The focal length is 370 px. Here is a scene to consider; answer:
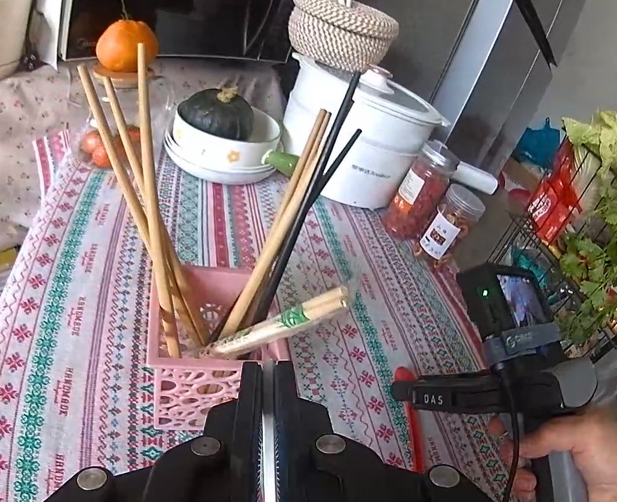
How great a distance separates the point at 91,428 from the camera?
20.5 centimetres

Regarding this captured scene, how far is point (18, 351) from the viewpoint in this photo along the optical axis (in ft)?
0.716

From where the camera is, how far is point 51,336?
24.2cm

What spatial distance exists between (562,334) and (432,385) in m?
0.334

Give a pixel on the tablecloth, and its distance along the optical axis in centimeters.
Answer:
[65, 354], 23.6 centimeters

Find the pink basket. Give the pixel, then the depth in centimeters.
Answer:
(190,390), 19.7 centimeters

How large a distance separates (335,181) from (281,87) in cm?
42.3

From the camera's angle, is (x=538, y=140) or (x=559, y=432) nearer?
(x=559, y=432)

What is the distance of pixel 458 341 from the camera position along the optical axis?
0.426m

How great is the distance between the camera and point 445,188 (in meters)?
0.510

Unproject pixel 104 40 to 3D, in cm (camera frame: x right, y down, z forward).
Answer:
(-24.3, -27.1, 35.1)

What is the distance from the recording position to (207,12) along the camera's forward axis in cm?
52.3

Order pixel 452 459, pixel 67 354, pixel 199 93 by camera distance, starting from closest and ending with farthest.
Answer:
pixel 67 354 → pixel 452 459 → pixel 199 93

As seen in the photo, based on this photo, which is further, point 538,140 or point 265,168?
point 538,140

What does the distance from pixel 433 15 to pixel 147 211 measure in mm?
767

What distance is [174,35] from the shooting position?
1.674ft

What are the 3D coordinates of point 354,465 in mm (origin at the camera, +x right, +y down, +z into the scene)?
(11, 46, 69)

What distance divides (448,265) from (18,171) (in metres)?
0.747

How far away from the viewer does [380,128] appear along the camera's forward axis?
0.467 metres
